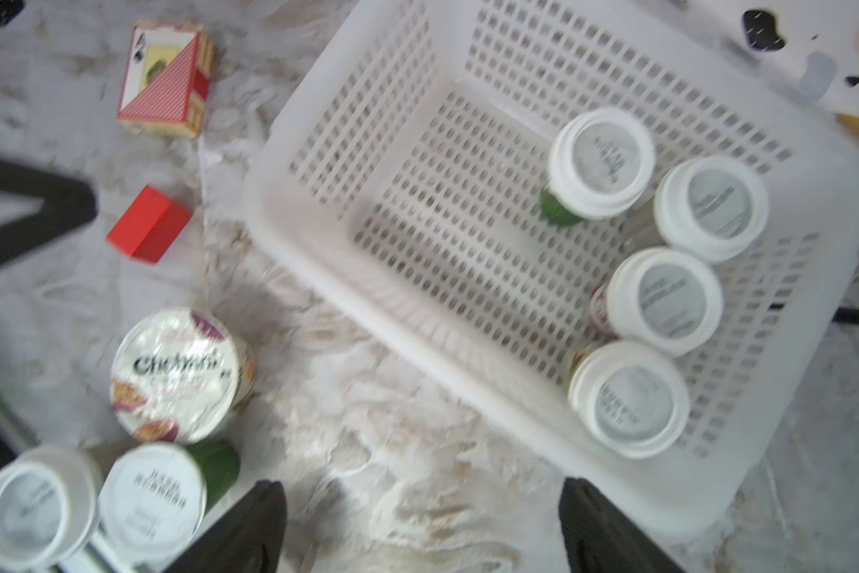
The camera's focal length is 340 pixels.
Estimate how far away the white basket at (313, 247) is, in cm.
20.4
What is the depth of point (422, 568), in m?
0.292
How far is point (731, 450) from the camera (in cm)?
20.0
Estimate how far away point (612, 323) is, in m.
0.236
